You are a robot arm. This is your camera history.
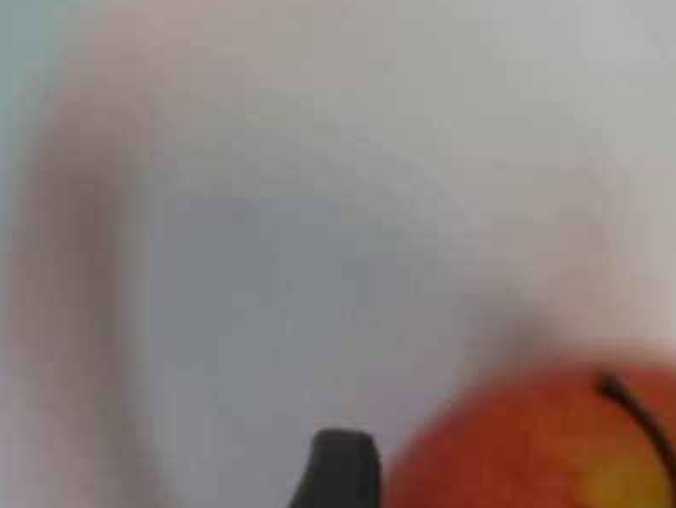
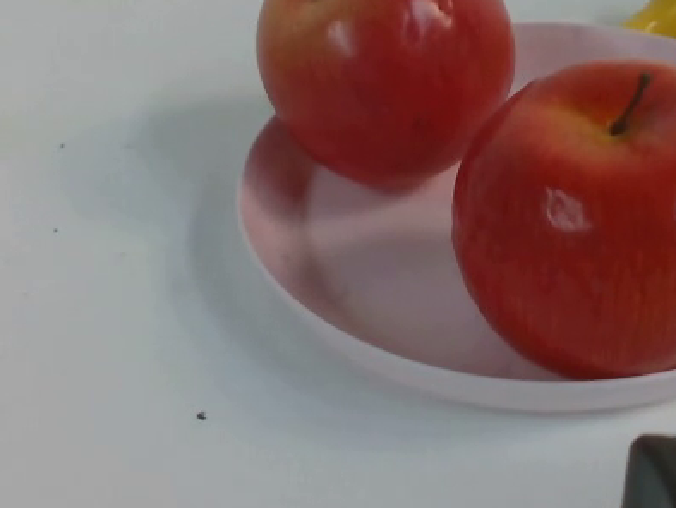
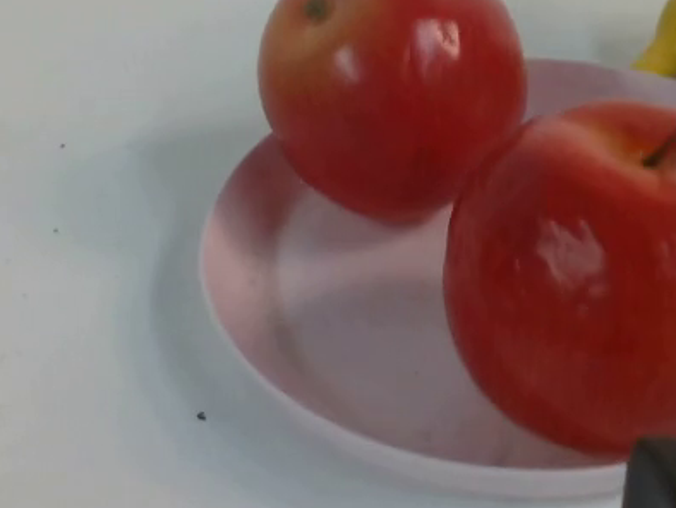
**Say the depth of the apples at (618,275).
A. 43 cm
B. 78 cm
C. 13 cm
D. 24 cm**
D

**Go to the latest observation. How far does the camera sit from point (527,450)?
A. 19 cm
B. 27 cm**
B

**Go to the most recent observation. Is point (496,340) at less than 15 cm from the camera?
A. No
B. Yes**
A

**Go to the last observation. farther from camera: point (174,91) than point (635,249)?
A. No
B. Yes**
B

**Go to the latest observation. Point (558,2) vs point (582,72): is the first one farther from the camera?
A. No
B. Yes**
B

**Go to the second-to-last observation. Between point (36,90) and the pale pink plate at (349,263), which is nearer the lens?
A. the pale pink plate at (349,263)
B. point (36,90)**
A

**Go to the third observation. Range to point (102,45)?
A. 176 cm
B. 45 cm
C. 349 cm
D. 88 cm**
B

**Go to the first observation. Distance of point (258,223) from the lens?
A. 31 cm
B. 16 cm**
B

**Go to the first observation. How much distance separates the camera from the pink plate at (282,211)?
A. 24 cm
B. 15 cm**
B

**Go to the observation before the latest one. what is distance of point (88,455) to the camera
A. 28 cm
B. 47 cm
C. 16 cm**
A

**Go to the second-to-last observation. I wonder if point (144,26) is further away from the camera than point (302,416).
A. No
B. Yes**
B

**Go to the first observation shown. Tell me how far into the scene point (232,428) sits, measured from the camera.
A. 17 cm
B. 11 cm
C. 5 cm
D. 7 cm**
A

